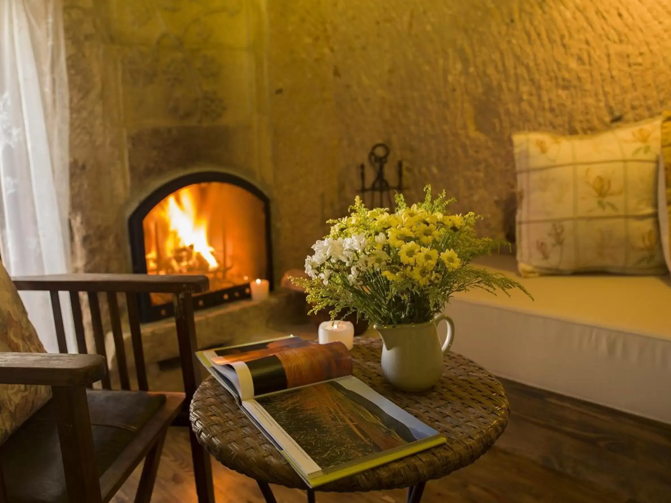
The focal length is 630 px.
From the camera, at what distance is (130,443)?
134cm

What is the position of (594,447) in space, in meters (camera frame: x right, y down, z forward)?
(0.73, 0.56, 1.84)

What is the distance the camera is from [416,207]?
1.23 m

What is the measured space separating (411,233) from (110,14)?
186 cm

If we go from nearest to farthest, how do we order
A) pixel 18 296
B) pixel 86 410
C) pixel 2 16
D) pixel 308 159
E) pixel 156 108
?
pixel 86 410 < pixel 18 296 < pixel 2 16 < pixel 156 108 < pixel 308 159

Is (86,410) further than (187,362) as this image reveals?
No

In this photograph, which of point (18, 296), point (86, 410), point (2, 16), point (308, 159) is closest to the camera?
point (86, 410)

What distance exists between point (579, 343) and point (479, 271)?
0.69 meters

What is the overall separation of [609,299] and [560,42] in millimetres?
1141

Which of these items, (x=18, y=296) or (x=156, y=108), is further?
(x=156, y=108)

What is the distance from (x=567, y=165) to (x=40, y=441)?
179 centimetres

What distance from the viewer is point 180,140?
2717mm

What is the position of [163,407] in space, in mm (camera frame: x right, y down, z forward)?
(-415, 376, 1517)

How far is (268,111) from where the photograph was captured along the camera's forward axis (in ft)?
9.85

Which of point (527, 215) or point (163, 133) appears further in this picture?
point (163, 133)

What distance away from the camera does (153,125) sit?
2620 mm

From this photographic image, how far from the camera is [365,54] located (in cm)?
310

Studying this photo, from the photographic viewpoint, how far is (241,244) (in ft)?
10.0

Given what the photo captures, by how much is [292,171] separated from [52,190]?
1218 mm

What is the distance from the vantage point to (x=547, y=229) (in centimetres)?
216

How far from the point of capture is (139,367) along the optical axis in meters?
1.66

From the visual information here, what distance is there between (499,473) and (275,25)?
84.3 inches

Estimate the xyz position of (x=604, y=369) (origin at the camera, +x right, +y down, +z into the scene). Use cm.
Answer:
(71, 31, 171)
